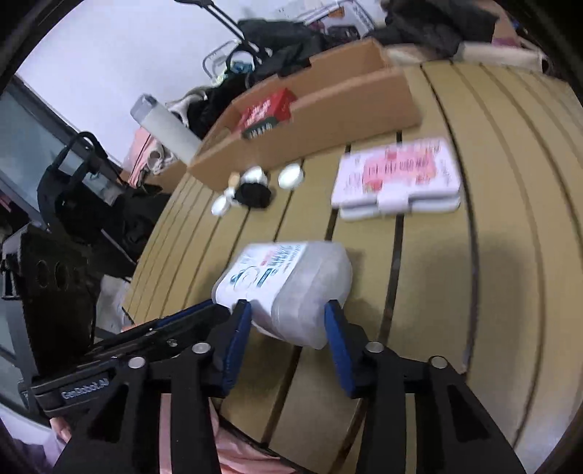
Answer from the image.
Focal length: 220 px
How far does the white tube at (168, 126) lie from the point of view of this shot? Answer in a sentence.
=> From where the picture was taken, the white tube at (168, 126) is about 35.9 cm away.
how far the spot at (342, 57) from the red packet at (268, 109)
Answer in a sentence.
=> The actual distance between the spot at (342, 57) and the red packet at (268, 109) is close to 16.4 cm.
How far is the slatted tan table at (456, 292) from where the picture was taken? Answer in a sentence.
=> The slatted tan table at (456, 292) is at a depth of 11.0 cm.
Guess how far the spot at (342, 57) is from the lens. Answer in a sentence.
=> The z-distance from the camera to the spot at (342, 57) is 26.9 cm.
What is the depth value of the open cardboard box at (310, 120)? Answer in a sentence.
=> The open cardboard box at (310, 120) appears at a camera distance of 20.9 cm.
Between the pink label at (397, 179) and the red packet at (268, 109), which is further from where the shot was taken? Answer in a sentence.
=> Of the red packet at (268, 109) and the pink label at (397, 179), the one farther from the camera is the red packet.
